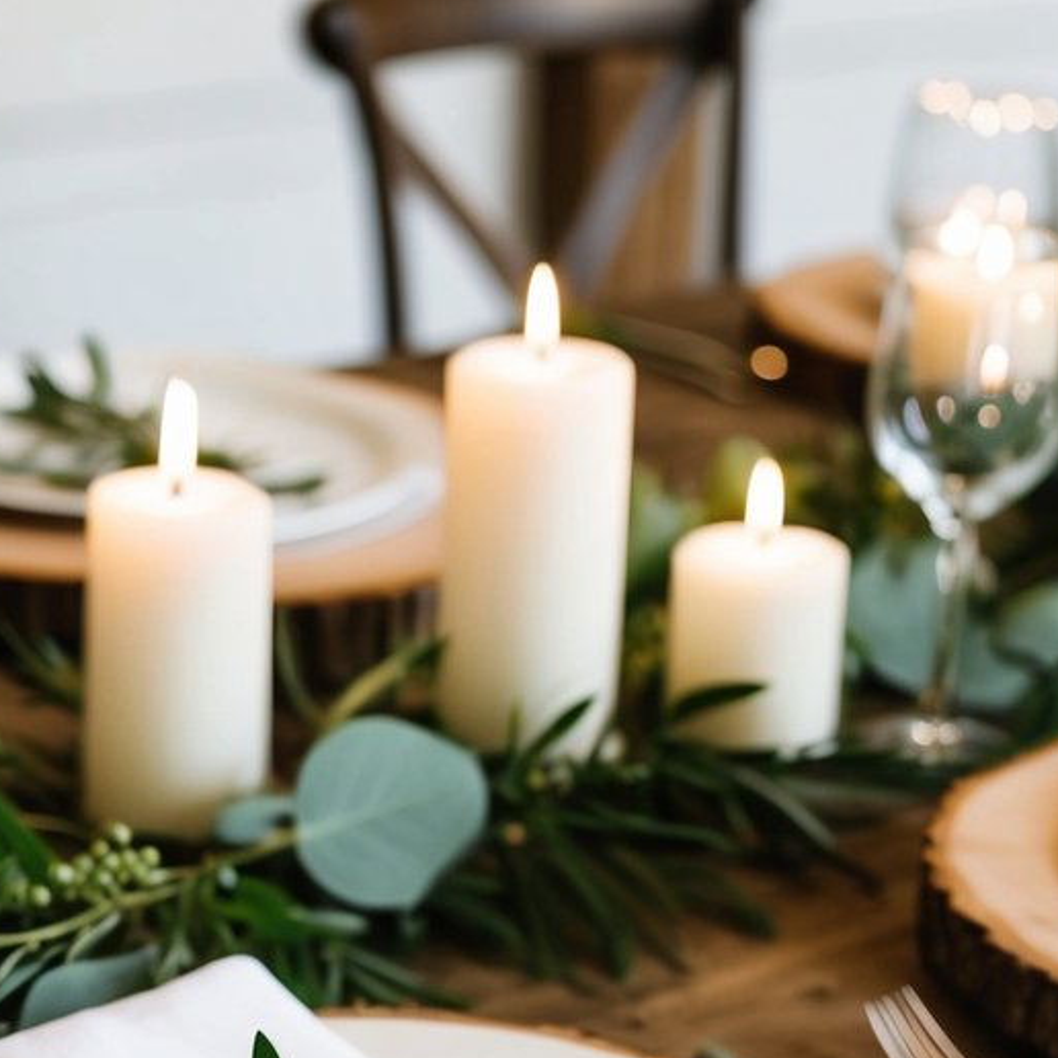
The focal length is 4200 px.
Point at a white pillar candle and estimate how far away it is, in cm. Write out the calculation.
Location: (532, 530)
Edges: (523, 735), (542, 265)
Span in the image = √((542 − 523)² + (735 − 265)²) = 470 px
True span ≈ 17.3 cm
Depth = focal length × true span / span in the image = 4200 × 17.3 / 470 = 154.6 cm
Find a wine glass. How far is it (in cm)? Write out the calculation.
Location: (968, 425)
Edges: (929, 763), (993, 226)
Span in the image = √((993 − 929)² + (763 − 226)²) = 541 px
True span ≈ 20.8 cm
Depth = focal length × true span / span in the image = 4200 × 20.8 / 541 = 161.5 cm
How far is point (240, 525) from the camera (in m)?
1.468
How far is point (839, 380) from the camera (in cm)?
212.2
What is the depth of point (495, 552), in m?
1.553
